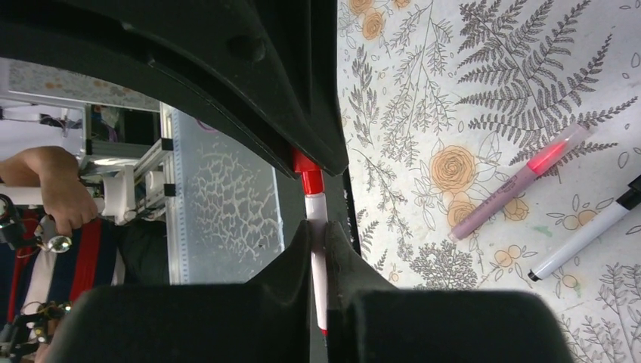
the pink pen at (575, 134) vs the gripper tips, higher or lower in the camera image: Higher
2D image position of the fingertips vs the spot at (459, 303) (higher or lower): Higher
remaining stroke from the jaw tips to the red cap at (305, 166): 1cm
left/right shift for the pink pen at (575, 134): Right: 16cm
